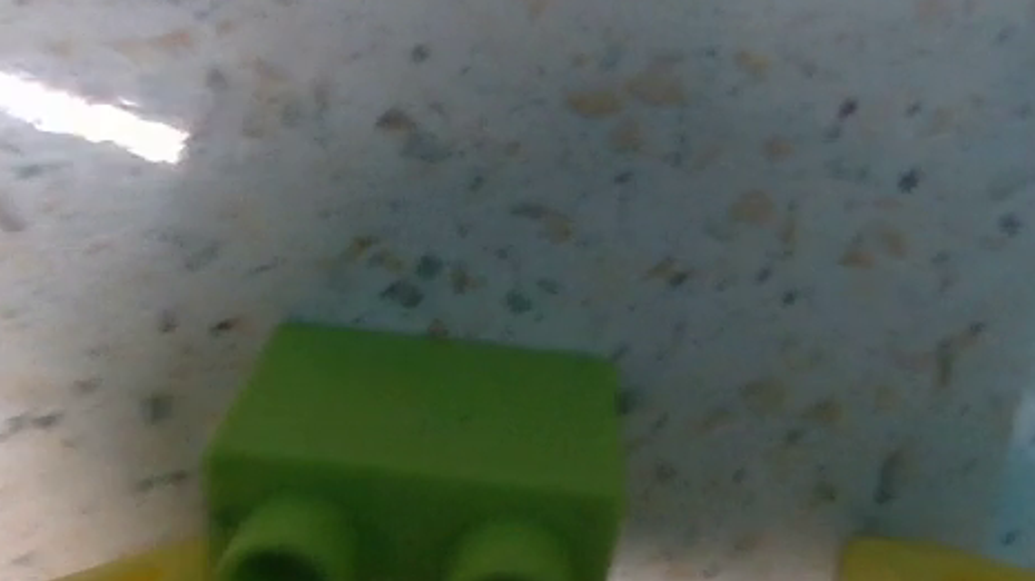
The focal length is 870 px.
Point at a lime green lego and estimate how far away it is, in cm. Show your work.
Position in the image: (417, 493)
Edge pixels: (211, 537), (605, 578)
Size in the image = √((605 - 211)² + (578 - 537)²) = 396 px
Physical size ≈ 3.0 cm
Distance from the camera = focal length · physical size / size in the image = 870 · 3.0 / 396 = 6.6 cm
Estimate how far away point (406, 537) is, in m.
0.066
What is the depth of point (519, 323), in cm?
7.9
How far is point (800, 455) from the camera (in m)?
0.084
